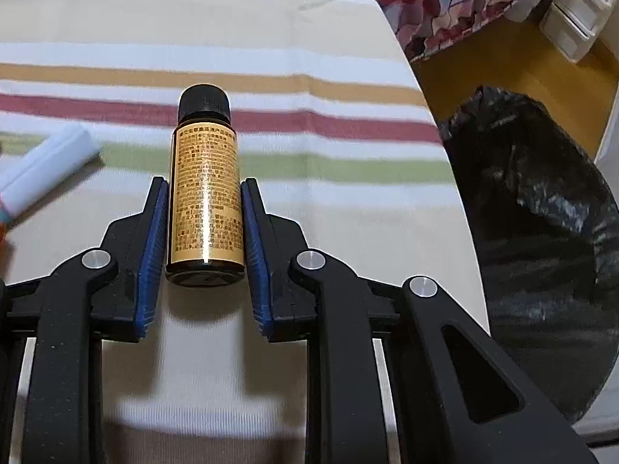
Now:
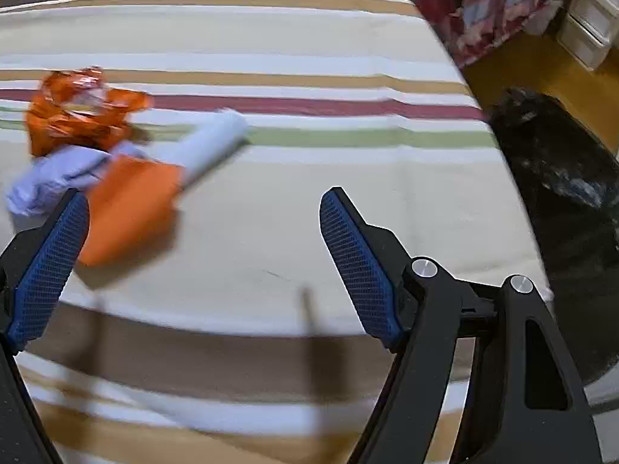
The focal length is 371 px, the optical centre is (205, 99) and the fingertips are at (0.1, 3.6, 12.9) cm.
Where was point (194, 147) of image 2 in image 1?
[33, 168]
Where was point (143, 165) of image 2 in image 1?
out of view
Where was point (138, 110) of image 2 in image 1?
out of view
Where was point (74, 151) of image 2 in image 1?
out of view
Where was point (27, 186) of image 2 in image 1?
out of view
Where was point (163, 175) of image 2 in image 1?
out of view
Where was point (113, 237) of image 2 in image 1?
out of view
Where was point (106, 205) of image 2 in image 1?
out of view
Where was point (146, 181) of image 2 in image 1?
out of view
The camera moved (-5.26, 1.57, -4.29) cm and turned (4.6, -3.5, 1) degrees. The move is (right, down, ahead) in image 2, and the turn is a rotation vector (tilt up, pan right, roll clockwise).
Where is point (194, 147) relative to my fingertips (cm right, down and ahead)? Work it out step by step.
Match in image 1: (33, 168)
Lens distortion: too large to triangulate
Estimated depth ~ 17.3 cm
Right of the camera = (x - centre x) * depth / focal length = (194 - 205) * 17.3 / 371 = -0.5 cm
Down from the camera = (y - centre y) * depth / focal length = (147 - 99) * 17.3 / 371 = 2.2 cm
Offset = (right, down, depth) - fingertips = (-0.5, 2.2, 17.3) - (0.1, 3.6, 12.9) = (-0.6, -1.4, 4.4) cm
Would closing now pinch that exact spot? no
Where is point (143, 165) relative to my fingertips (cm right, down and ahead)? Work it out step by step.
Match in image 1: out of view, so can't triangulate
Estimated depth ~ 15.6 cm
Right of the camera ~ -2.7 cm
Down from the camera ~ 2.9 cm
Offset = (right, down, depth) - fingertips = (-2.7, 2.9, 15.6) - (0.1, 3.6, 12.9) = (-2.8, -0.7, 2.7) cm
Would closing now pinch that exact spot? no
